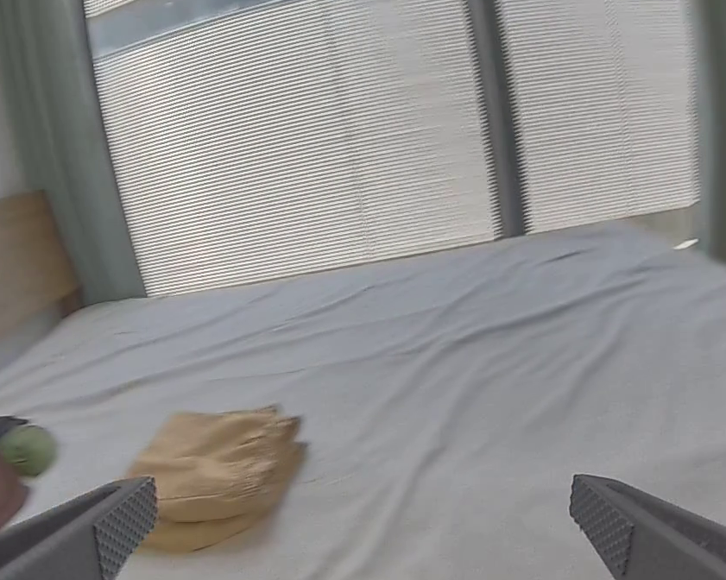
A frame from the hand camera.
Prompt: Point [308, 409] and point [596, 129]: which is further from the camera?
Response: point [596, 129]

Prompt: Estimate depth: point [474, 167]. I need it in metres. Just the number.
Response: 1.52

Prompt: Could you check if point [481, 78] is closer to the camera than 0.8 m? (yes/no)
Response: No

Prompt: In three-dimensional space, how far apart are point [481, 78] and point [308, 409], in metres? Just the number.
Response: 1.21

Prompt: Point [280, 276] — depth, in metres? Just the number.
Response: 1.64

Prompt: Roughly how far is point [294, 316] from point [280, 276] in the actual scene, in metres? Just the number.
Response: 0.55

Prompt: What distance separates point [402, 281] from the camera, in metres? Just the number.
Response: 1.23

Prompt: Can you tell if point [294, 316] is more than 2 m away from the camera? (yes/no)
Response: No

